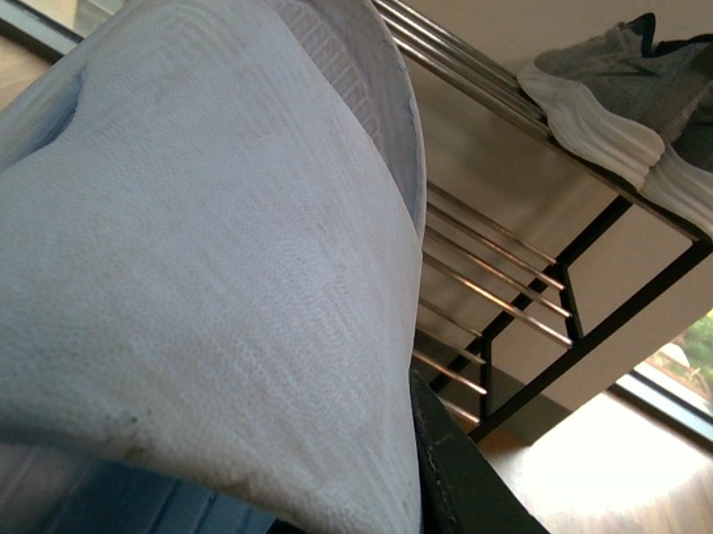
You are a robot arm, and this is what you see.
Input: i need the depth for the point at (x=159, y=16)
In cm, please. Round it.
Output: About 9 centimetres.
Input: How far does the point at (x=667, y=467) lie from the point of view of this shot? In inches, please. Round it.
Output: About 44 inches.
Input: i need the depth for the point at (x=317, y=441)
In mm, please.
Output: About 60 millimetres.
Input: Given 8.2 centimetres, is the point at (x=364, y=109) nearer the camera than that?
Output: No.
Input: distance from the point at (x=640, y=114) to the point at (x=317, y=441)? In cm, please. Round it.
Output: About 44 centimetres.
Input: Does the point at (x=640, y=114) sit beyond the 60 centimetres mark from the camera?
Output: No.
